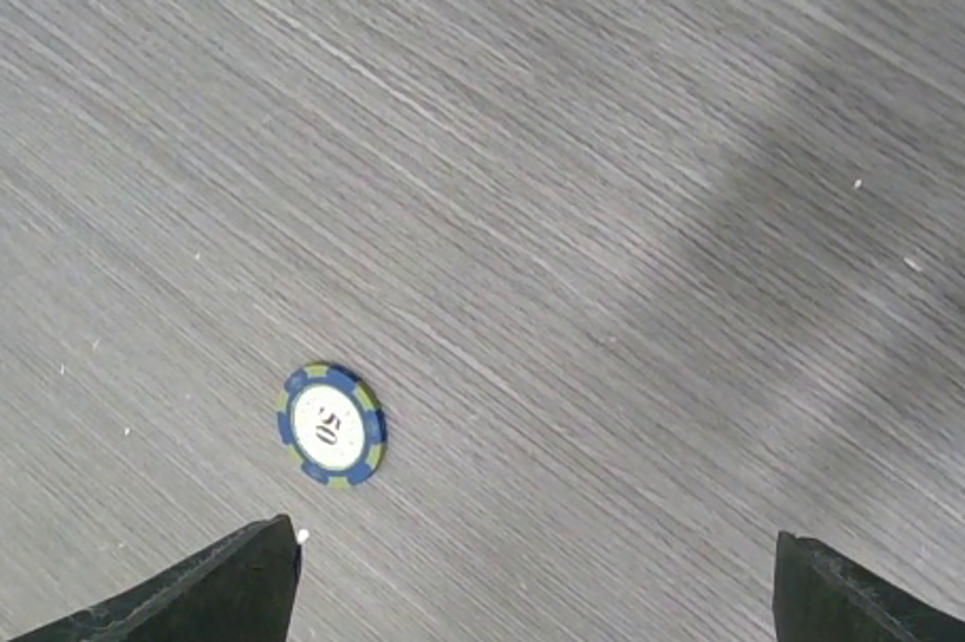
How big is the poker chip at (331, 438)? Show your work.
Actual size ≈ 3.9 cm
Opposite edges: (331, 365), (331, 484)
Size in pixels = 484 − 365 = 119 px
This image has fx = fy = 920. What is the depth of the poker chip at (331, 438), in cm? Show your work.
Distance = focal length × actual size ÷ size in pixels = 920 × 3.9 ÷ 119 = 30.2 cm
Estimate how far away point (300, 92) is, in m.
0.257
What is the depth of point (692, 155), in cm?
21.8
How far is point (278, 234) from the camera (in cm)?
27.5
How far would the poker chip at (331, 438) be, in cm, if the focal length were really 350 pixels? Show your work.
Distance = focal length × actual size ÷ size in pixels = 350 × 3.9 ÷ 119 = 11.5 cm
